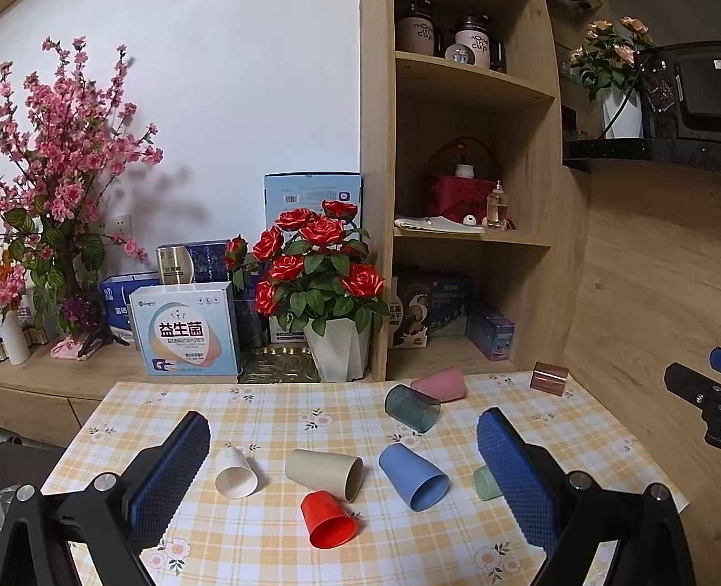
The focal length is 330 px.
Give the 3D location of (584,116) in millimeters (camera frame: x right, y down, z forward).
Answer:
(694, -554, 739)

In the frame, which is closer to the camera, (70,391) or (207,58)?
(70,391)

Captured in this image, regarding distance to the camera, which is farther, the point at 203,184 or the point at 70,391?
the point at 203,184

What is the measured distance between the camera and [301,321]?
2.264ft

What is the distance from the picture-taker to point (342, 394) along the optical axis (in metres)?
0.713

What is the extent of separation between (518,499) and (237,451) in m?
0.493

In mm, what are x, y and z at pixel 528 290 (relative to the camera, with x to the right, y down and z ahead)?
(462, -14, 832)

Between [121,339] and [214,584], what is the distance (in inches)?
37.46

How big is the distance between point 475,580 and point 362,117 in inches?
42.37

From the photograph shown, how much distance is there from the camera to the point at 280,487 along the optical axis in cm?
44.8

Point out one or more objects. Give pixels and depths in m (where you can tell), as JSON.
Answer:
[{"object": "beige cup", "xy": [325, 474], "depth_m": 0.419}, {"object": "green cup", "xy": [485, 483]}, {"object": "rose pot", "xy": [336, 347], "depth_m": 0.741}, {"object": "white cup", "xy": [234, 474], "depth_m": 0.418}, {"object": "red cup", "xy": [329, 520]}, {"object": "dark teal cup", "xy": [412, 407], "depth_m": 0.591}]

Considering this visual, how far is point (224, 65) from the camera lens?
2.662 feet

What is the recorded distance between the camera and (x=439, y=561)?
0.322 metres

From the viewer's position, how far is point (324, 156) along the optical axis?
95.2 centimetres

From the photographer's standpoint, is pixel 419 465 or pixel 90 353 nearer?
pixel 419 465

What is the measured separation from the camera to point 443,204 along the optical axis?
88.6 centimetres

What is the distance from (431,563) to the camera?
12.66 inches

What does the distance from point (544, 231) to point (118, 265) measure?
134.2 centimetres
